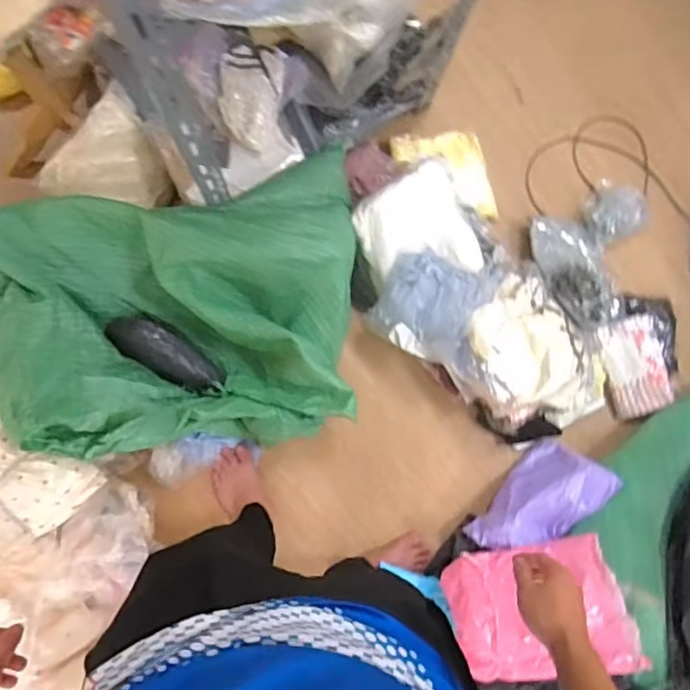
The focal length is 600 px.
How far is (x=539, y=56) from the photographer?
4.809ft

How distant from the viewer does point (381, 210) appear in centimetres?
125.4

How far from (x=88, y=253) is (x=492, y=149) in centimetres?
95.8

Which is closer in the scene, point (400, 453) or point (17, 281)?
point (17, 281)

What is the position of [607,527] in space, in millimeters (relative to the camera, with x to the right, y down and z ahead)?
(548, 383, 1216)

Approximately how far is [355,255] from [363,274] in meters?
0.044

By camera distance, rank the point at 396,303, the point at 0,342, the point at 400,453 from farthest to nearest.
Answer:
the point at 400,453
the point at 396,303
the point at 0,342

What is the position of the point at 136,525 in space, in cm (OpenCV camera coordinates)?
(-41.8, 36.4, 120.2)

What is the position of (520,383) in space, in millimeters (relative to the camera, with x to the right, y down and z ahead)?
(360, 80, 1209)

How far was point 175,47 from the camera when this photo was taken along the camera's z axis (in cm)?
118.8

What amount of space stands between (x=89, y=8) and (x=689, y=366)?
1392 millimetres

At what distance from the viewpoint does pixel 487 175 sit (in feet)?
4.853

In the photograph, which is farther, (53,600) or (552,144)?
(552,144)

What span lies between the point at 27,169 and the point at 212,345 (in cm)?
55.7

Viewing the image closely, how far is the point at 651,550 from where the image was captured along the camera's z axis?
45.87 inches

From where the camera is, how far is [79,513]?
120.7cm

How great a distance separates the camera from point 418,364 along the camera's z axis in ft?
4.613

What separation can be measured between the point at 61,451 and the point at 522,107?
1300mm

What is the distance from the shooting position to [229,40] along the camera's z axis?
4.159 feet

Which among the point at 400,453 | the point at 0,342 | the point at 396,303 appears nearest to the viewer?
the point at 0,342

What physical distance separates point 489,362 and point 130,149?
875 millimetres

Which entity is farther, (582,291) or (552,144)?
(552,144)

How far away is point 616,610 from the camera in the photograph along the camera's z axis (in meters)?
1.090
